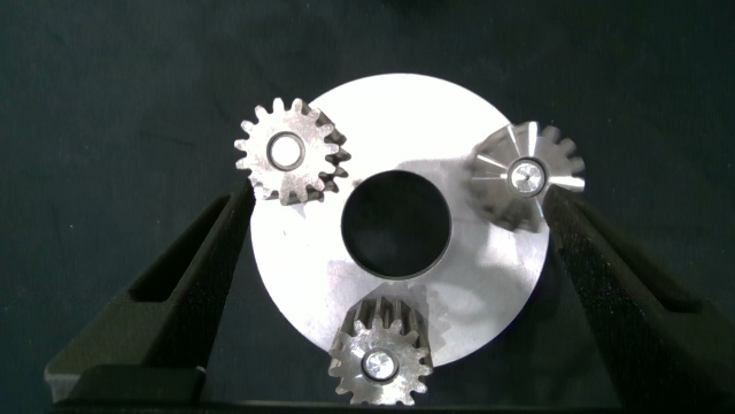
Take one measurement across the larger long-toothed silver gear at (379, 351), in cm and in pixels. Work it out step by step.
Actual size ≈ 4.0 cm
Edges: (330, 351), (428, 351)
Size in pixels = 428 − 330 = 98 px
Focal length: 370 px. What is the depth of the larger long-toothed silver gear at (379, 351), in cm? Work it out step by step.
Depth = focal length × actual size / size in pixels = 370 × 4.0 / 98 = 15.1 cm
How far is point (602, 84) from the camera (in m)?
0.17
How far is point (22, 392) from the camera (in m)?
0.20
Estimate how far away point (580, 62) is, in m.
0.17
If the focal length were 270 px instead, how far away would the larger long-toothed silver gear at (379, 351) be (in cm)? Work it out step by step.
Depth = focal length × actual size / size in pixels = 270 × 4.0 / 98 = 11.0 cm
